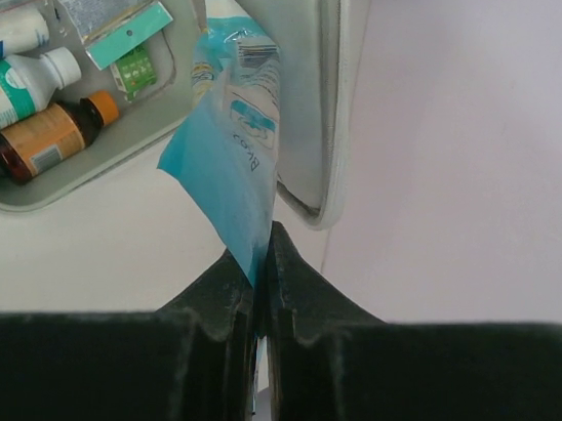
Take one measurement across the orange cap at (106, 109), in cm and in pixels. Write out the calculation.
Physical size: about 2.8 cm
Edge pixels: (96, 92), (114, 121)
Size in pixels = sqrt((114 - 96)^2 + (121 - 92)^2) = 34 px
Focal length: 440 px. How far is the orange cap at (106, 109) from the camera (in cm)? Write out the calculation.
Distance from the camera = focal length * physical size / size in pixels = 440 * 2.8 / 34 = 36.2 cm
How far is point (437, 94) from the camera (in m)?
0.58
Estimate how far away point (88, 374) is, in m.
0.03
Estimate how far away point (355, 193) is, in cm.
69.7
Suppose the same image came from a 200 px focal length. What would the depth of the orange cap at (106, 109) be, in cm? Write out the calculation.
Distance from the camera = focal length * physical size / size in pixels = 200 * 2.8 / 34 = 16.5 cm
